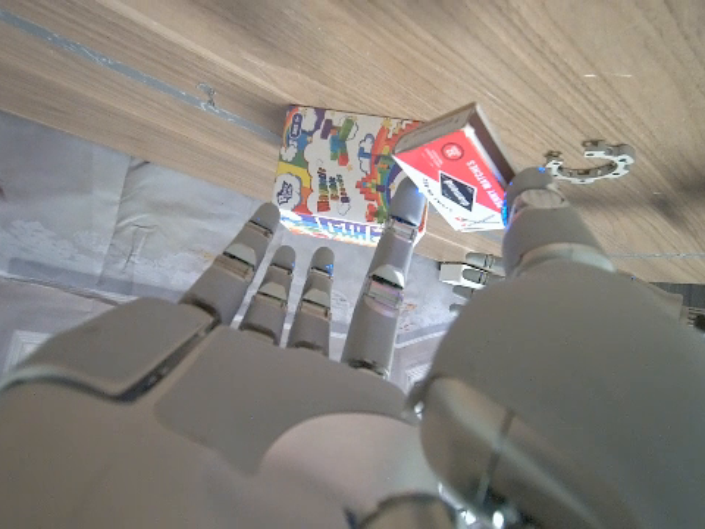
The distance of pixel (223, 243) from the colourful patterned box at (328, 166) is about 35.8 centimetres.
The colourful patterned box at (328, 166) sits 27.1 centimetres from the camera.
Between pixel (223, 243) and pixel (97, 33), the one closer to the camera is pixel (97, 33).
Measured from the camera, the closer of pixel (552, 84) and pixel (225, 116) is pixel (552, 84).
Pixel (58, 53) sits 26.3 centimetres from the camera.
